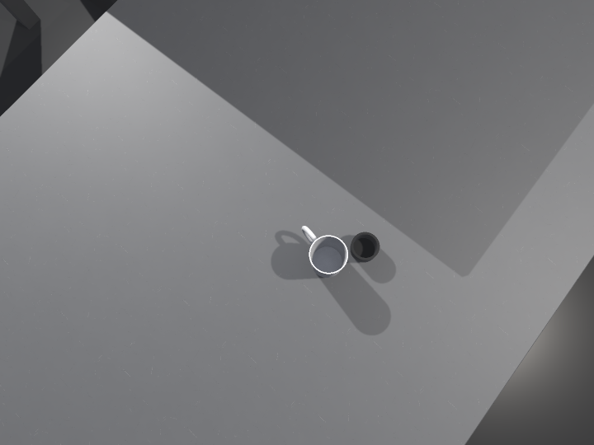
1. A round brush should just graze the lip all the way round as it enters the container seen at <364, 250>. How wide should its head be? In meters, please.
0.046
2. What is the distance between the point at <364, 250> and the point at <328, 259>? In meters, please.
0.074
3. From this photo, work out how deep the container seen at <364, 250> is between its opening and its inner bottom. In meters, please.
0.034
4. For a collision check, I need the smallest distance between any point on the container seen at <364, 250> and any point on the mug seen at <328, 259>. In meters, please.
0.016
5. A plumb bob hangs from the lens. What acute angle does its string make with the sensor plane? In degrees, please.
77
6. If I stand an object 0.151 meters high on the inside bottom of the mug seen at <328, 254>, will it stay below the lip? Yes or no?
no
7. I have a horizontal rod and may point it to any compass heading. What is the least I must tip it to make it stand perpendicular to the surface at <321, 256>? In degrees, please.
90
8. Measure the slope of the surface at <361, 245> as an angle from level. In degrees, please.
0
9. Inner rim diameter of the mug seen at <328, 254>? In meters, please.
0.067
